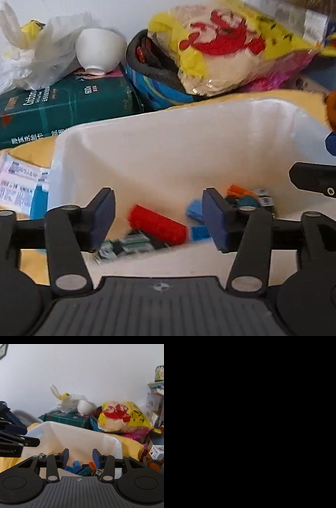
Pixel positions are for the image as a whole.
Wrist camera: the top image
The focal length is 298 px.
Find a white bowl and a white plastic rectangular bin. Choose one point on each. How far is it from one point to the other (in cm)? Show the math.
White bowl: pixel (101, 50), depth ≈ 50.0 cm
White plastic rectangular bin: pixel (158, 139), depth ≈ 32.0 cm
Gap across the image ≈ 17.9 cm
Depth gap = 50.0 - 32.0 = 18.0 cm
Straight-line distance = √(gap across the image² + depth gap²) = √(17.9² + 18.0²) = 25.4 cm
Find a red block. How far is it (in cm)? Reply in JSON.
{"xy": [157, 223], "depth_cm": 32.6}
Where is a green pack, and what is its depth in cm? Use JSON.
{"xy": [63, 111], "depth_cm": 45.7}
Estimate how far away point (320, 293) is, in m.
0.051
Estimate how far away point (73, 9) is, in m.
0.551
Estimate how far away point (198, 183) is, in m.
0.361
